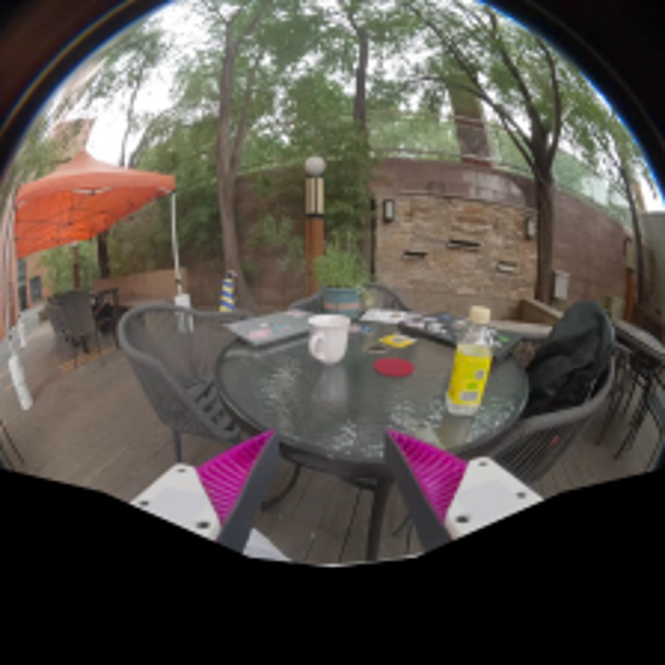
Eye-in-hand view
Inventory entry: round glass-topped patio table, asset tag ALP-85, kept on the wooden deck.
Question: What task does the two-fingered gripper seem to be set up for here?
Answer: Handling items on a table

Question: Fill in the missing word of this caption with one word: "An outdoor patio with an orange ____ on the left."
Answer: Canopy

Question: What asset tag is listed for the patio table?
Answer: ALP-85

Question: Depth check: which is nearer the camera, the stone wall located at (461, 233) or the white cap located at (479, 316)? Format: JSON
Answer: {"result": "white cap"}

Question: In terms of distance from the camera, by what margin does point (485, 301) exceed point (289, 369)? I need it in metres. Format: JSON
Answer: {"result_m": 2.90}

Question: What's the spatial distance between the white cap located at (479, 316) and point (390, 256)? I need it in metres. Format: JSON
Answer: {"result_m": 3.24}

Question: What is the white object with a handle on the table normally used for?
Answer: It is used for drinking hot drinks such as coffee or tea.

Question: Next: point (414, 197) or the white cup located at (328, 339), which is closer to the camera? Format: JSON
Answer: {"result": "white cup located at (328, 339)"}

